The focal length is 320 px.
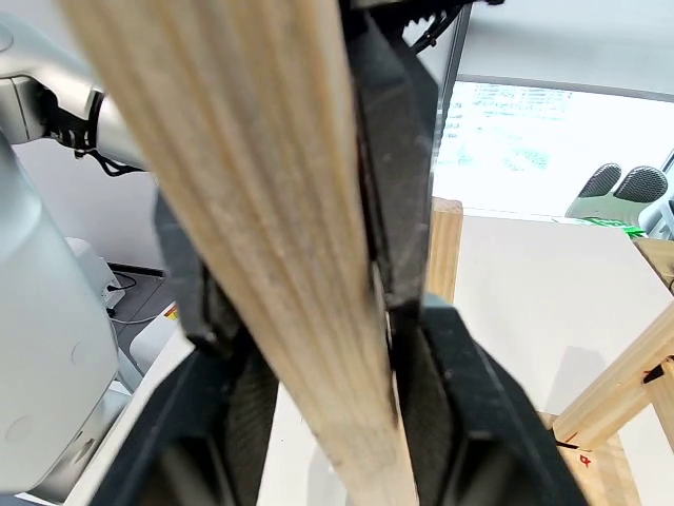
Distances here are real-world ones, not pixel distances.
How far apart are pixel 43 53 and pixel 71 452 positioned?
34.1cm

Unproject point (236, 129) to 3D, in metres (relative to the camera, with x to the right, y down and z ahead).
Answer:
(-0.012, -0.016, 0.037)

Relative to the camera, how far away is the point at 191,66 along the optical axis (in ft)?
0.108

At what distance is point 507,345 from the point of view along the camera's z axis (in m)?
0.409

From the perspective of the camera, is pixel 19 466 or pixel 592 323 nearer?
pixel 19 466

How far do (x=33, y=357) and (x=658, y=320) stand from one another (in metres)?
0.477

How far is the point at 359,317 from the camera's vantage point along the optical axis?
62 mm

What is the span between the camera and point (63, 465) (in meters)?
0.299

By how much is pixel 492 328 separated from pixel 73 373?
0.464 meters

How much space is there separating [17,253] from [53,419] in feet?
0.467

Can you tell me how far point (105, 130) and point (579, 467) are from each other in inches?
19.54

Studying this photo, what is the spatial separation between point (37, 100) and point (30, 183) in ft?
0.208

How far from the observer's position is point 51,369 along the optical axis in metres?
0.260

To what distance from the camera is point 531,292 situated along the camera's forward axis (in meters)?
0.475

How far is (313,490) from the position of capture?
29.7cm

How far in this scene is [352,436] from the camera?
8.3cm

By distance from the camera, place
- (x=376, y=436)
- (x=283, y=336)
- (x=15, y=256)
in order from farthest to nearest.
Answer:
(x=15, y=256)
(x=376, y=436)
(x=283, y=336)

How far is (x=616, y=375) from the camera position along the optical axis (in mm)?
259

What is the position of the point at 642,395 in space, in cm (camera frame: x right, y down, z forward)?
(24.6, 10.0, 25.4)

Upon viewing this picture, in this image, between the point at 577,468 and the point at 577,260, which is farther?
the point at 577,260

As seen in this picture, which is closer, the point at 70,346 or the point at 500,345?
the point at 70,346

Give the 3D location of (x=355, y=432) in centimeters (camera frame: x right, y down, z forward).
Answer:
(0.5, 4.2, 8.3)

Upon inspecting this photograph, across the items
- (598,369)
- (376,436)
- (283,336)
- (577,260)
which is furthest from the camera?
(577,260)
